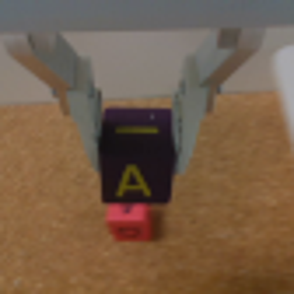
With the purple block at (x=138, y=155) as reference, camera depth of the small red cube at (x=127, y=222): farther.
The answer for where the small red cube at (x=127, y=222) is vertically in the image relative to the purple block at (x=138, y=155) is down.
